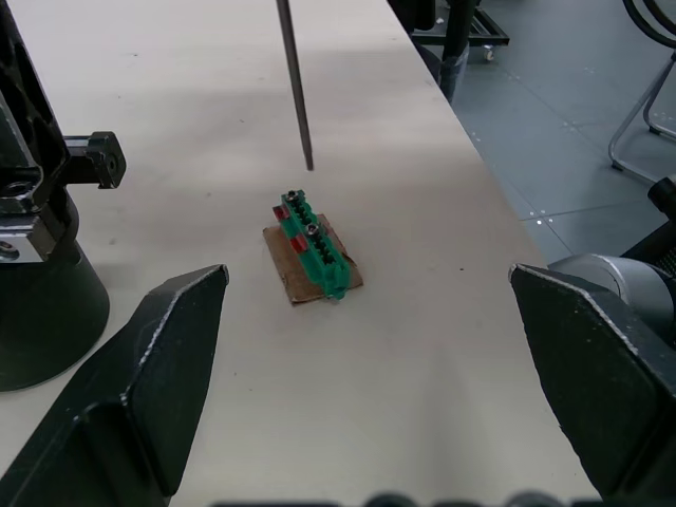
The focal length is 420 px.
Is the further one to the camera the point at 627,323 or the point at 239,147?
the point at 239,147

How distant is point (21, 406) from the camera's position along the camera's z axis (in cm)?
12.4

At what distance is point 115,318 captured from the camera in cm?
14.6

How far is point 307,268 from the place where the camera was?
15.2 centimetres

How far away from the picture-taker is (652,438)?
0.06 meters

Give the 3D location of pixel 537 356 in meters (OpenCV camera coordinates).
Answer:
(0.043, 0.023, 0.089)

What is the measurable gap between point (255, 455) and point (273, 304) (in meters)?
0.05

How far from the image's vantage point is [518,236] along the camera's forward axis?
17.5 cm

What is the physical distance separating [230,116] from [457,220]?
0.458ft

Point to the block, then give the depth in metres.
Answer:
(313, 246), 0.150 metres

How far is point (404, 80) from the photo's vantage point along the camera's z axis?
27.4 centimetres

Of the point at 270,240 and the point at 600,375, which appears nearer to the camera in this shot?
the point at 600,375

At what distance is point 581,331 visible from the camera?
0.07 metres

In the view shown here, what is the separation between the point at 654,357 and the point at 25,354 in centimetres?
14.8

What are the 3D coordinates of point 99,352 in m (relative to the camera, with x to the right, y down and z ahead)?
(-0.036, 0.015, 0.063)

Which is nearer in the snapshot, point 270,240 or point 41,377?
point 41,377

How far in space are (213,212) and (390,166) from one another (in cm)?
8.8

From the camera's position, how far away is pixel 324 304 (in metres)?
0.15
